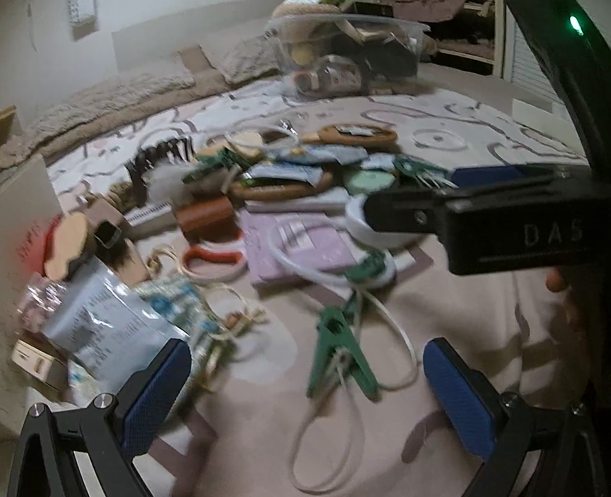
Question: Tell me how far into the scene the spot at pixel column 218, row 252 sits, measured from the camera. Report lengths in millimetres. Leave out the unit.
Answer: 195

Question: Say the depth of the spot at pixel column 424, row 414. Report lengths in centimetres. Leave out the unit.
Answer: 9.8

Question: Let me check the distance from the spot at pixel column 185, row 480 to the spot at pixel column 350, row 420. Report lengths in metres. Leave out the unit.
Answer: 0.079

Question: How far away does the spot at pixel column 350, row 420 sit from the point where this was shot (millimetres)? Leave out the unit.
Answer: 102

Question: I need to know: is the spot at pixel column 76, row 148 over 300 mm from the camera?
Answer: yep

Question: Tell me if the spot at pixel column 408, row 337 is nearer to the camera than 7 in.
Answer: yep

